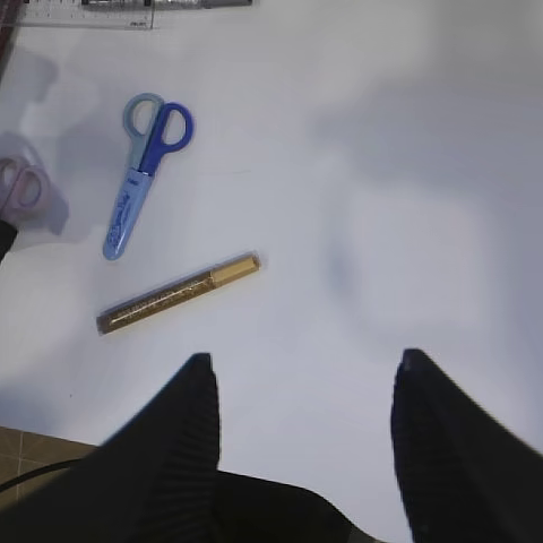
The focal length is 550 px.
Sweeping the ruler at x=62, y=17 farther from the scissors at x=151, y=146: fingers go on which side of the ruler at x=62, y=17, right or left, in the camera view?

right

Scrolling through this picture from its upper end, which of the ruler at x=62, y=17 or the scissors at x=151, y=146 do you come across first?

the ruler

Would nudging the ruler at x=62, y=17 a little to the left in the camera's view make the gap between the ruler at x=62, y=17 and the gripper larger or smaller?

larger

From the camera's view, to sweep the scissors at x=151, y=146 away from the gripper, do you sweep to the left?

yes

